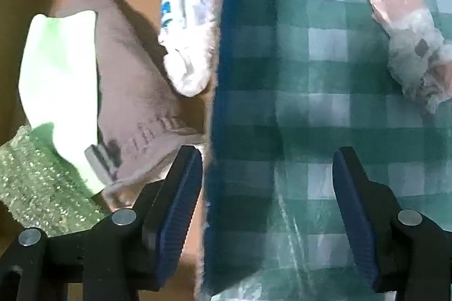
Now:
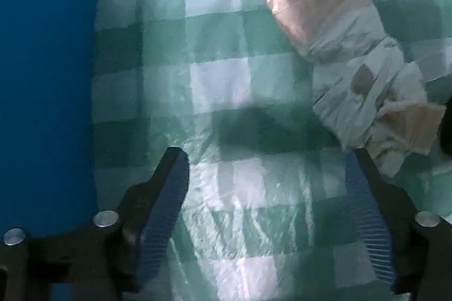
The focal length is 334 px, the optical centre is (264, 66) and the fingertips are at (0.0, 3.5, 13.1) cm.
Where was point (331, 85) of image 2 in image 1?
[401, 49]
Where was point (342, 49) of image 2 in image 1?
[410, 29]
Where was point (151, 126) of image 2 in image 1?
[280, 63]
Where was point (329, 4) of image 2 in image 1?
[404, 4]
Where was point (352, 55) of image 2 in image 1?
[416, 33]
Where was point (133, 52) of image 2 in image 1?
[267, 14]
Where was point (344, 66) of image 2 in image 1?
[410, 38]
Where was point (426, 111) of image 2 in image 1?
out of view
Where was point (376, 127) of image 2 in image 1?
[426, 76]
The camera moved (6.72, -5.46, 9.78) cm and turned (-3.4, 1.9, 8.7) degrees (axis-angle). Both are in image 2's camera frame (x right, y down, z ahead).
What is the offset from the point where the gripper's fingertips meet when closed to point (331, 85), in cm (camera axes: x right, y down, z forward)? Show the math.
In image 1: (401, 49)
Lens distortion: small
Without the rotation = (401, 49) rotated by (3.4, -1.9, -8.7) degrees = (384, 10)
Disparity in y = 10 − 85 = -75 px
Pixels from centre = 10 − 66 = -56 px
Depth = (focal length × move down − pixels from centre × move ahead) / disparity = (334 × (-5.46) − (-56) × 9.78) / (-75) = (-1823.64 − (-547.68)) / (-75) = -1275.96 / (-75) = 17.0 cm
Right of the camera = (x − centre x) × depth / focal length = (331 − 264) × 17.0 / 334 = 3.4 cm
Down from the camera = (y − centre y) × depth / focal length = (85 − 66) × 17.0 / 334 = 1.0 cm
Offset = (right, down, depth) − fingertips = (3.4, 1.0, 17.0) − (0.0, 3.5, 13.1) = (3.4, -2.5, 3.9) cm
If I closed now, would that point be between the fingertips? no
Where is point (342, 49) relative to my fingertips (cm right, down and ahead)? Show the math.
In image 1: (410, 29)
Lens distortion: too large to triangulate
Depth ≈ 16.0 cm
Right of the camera = (x − centre x) × depth / focal length = (342 − 264) × 16.0 / 334 = 3.7 cm
Down from the camera = (y − centre y) × depth / focal length = (49 − 66) × 16.0 / 334 = -0.8 cm
Offset = (right, down, depth) − fingertips = (3.7, -0.8, 16.0) − (0.0, 3.5, 13.1) = (3.7, -4.3, 2.9) cm
If I closed now, would that point be between the fingertips? no
